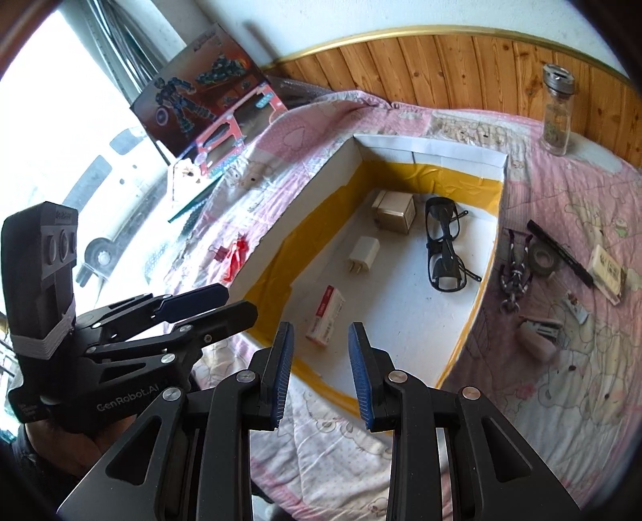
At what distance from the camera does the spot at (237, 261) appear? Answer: Around 18.5 inches
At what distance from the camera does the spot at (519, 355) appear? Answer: Around 7.6 inches
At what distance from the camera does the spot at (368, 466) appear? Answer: Around 8.0 inches
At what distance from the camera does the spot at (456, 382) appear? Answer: Around 8.5 inches
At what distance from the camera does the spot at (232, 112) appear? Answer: Around 26.8 inches
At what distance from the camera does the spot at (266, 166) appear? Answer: Around 23.2 inches
